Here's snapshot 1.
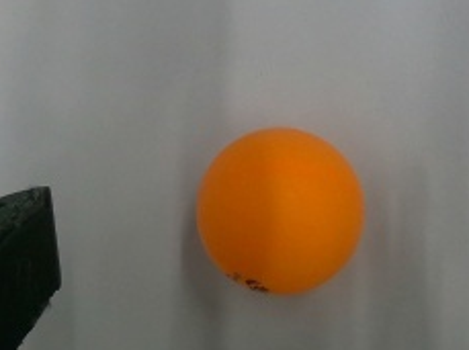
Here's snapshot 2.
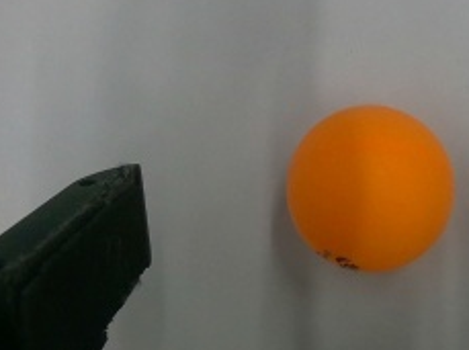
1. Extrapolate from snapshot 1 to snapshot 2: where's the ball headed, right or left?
Right
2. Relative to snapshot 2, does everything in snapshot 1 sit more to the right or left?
Left
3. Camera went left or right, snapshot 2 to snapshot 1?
Right
